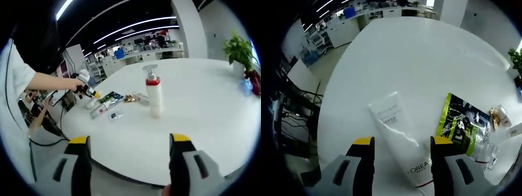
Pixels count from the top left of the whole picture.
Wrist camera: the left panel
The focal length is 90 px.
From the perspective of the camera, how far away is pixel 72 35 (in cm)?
236.4

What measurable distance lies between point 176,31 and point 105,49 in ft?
15.37

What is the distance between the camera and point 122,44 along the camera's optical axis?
470.1cm

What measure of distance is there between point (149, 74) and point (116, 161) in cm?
25.2

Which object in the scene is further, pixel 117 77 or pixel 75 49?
pixel 75 49

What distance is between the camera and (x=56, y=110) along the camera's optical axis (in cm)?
119.9

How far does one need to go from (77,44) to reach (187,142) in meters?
5.50

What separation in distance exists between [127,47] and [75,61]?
316.5 centimetres

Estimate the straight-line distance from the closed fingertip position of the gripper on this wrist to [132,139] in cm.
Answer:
12.7

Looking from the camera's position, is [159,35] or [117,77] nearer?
[117,77]

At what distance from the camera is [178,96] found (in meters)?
0.32

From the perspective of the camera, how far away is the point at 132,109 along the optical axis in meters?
0.35

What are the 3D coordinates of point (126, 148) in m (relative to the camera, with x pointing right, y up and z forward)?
(-0.010, -0.144, 0.213)

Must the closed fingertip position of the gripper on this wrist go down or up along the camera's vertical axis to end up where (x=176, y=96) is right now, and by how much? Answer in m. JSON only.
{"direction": "up", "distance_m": 0.059}

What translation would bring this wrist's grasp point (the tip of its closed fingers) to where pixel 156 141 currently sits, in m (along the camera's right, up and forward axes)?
(0.061, -0.065, 0.076)

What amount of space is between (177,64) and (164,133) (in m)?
0.71

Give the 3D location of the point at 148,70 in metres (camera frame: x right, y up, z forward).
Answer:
(0.049, 0.070, 0.213)

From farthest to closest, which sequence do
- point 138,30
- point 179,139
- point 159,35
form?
point 138,30
point 159,35
point 179,139

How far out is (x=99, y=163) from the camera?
0.18m

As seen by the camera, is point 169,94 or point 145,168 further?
point 169,94

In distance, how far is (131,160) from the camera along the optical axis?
17.5 cm

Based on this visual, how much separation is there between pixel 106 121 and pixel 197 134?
0.33m

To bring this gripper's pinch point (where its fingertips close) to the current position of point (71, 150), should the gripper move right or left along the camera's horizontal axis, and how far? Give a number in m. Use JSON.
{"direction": "left", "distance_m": 0.073}

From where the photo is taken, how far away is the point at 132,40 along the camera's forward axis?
14.922ft

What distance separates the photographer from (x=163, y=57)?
2.82 m

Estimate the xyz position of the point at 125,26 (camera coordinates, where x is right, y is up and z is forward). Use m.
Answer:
(-0.242, 3.893, 3.482)

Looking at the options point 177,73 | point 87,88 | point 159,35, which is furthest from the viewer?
point 159,35
